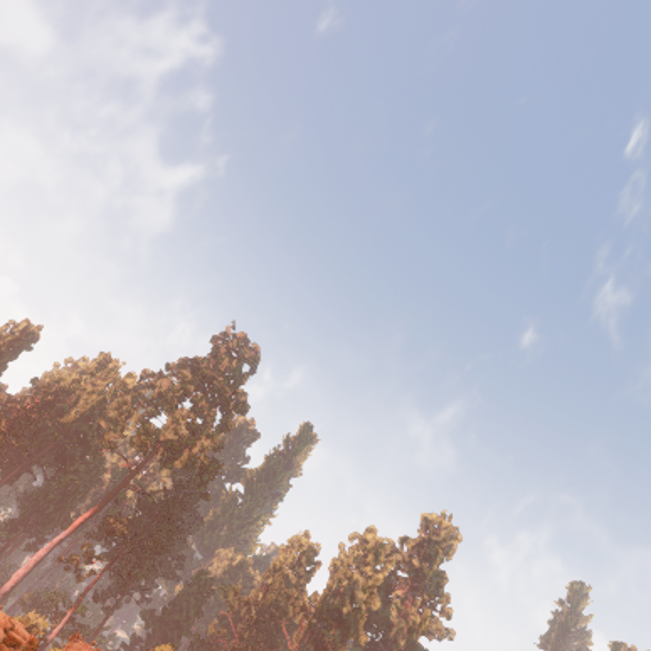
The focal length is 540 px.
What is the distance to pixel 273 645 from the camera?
2909 inches

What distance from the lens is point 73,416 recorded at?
75992mm

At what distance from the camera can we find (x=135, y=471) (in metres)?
76.6

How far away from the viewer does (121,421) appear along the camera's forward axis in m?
75.2

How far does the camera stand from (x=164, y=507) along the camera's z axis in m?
73.6

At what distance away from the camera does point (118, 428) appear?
73.0m

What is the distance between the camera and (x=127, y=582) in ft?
231

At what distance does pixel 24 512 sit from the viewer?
238ft
